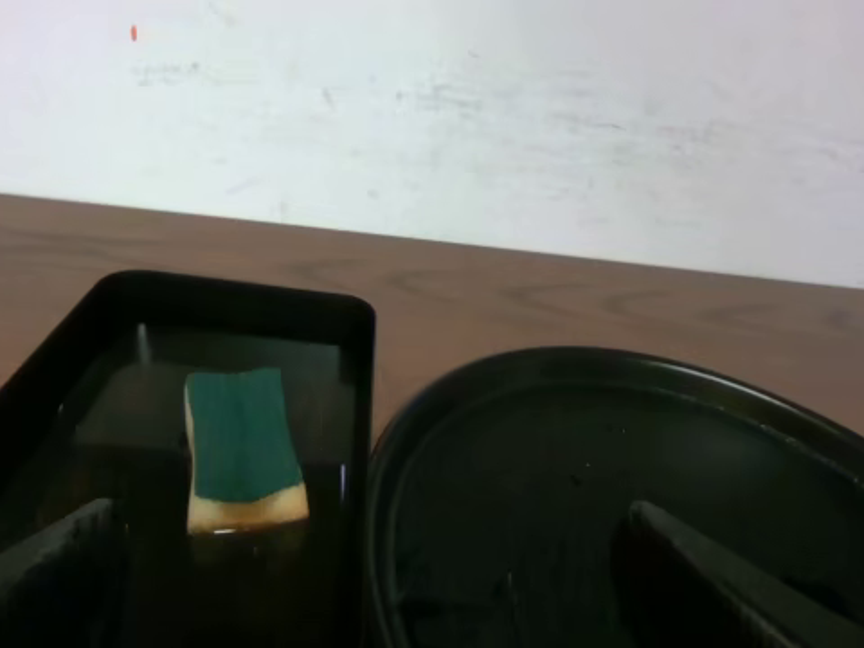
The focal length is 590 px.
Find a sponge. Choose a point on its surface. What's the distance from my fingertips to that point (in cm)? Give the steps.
Where the fingertips would meet: pixel (364, 531), depth ≈ 9.5 cm
Sponge: pixel (249, 492), depth ≈ 27.0 cm
Forward = object depth − fingertip depth = 27.0 − 9.5 = 17.5 cm
Right of the fingertips ≈ -5.5 cm
Down from the fingertips ≈ 4.4 cm
Distance = √(forward² + right² + down²) = √(17.5² + (-5.5)² + 4.4²) = 18.9 cm
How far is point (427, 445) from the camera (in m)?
0.350
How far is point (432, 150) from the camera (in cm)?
58.3
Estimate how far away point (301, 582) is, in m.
0.262
